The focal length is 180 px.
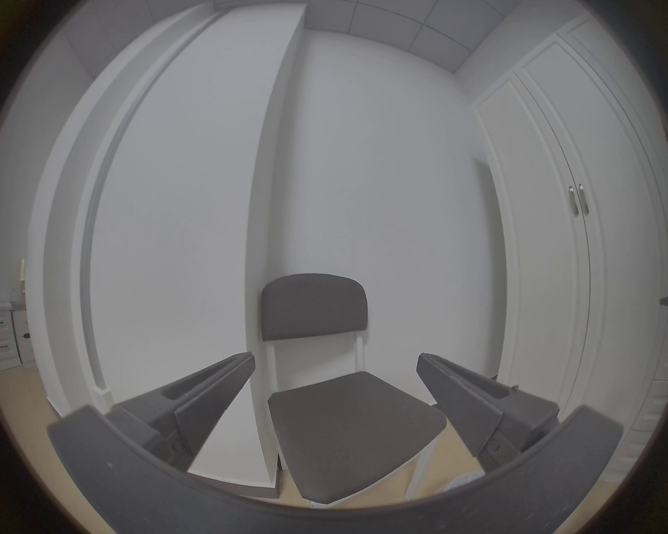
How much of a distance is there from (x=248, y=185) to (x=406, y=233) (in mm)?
660

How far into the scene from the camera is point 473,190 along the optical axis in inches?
34.92

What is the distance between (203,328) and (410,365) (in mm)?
839

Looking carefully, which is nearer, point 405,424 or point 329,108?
point 405,424

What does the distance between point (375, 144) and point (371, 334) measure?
0.89 meters

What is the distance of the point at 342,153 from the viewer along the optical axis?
73.0 cm

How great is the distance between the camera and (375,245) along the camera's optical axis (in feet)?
2.42

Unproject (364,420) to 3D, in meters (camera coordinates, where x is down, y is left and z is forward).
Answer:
(0.377, -0.076, 0.359)

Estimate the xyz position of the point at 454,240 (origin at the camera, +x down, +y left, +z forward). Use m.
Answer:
(-0.146, -0.633, 0.827)

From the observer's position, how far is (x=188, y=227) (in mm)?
356

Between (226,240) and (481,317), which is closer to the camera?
(226,240)

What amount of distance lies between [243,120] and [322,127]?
46.1 centimetres

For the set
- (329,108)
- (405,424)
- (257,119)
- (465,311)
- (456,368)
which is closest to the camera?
(456,368)

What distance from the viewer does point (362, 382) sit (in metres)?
0.54

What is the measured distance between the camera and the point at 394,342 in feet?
2.42

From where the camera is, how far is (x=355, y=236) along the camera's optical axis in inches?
28.49

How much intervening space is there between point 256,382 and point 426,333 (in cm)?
74.3

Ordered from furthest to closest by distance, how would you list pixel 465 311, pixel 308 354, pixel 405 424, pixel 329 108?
pixel 465 311
pixel 329 108
pixel 308 354
pixel 405 424

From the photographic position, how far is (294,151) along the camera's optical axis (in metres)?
0.69

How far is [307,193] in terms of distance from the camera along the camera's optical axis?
693 mm

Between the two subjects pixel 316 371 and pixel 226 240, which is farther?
pixel 316 371

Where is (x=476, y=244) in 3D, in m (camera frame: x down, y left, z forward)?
(-0.133, -0.821, 0.862)

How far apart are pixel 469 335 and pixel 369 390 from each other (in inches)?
28.82
